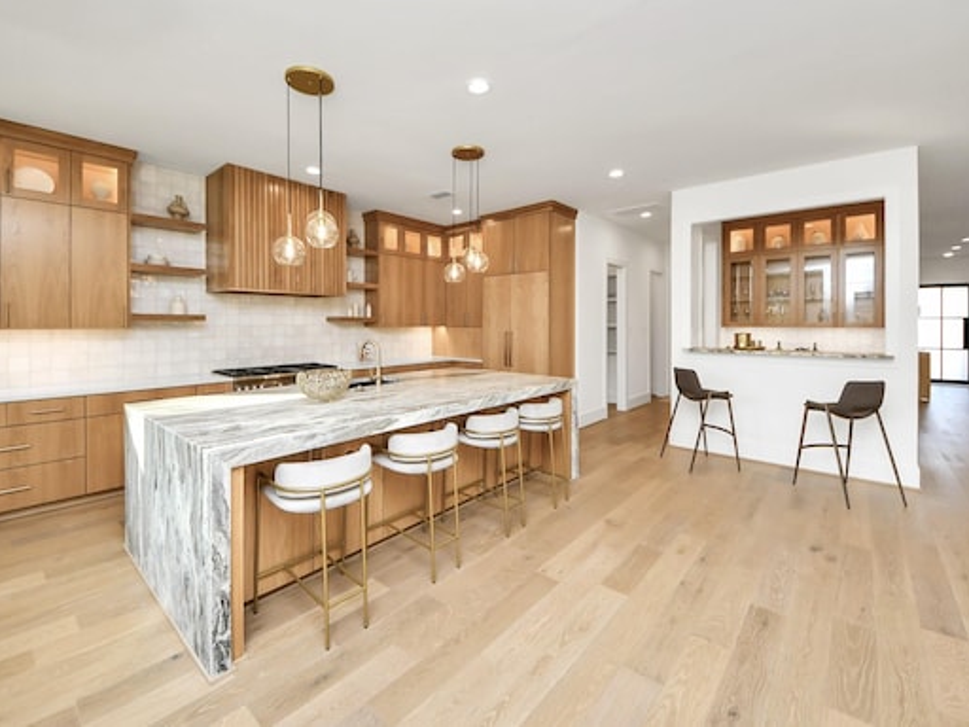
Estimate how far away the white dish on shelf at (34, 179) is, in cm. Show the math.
Opposite edges: (13, 175), (55, 183)
Real size: about 30.0 cm
Size in pixels = sqrt((55 - 13)^2 + (183 - 175)^2) = 43 px
Focal length: about 460 px
Depth = focal length * real size / size in pixels = 460 * 30.0 / 43 = 320.9 cm
